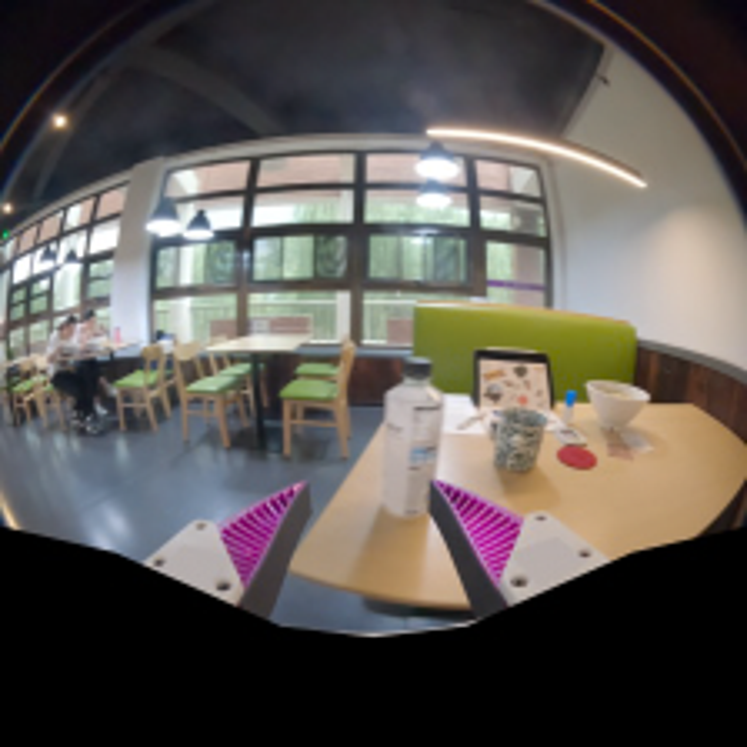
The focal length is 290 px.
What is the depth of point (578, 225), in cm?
210.4
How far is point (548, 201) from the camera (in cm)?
256.4
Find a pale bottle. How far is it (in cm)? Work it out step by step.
Location: (411, 445)
Edge pixels: (386, 435), (440, 438)
Span in pixels = √((440 - 386)² + (438 - 435)²) = 54 px
True span ≈ 6.3 cm
Depth = focal length × true span / span in pixels = 290 × 6.3 / 54 = 33.8 cm
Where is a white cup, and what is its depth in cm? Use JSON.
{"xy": [615, 411], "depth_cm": 50.0}
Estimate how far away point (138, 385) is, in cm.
179.5
